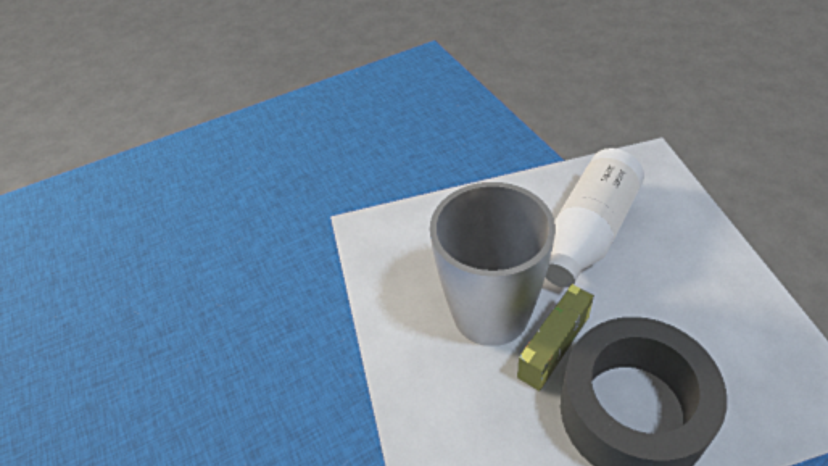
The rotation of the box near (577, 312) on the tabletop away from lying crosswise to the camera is 52°.
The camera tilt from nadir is 41°.
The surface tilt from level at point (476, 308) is 84°.
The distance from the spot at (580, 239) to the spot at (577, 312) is 7 centimetres.
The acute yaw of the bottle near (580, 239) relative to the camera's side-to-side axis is 58°.
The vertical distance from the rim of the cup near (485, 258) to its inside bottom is 11 centimetres.
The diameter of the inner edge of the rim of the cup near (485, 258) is 8 centimetres.
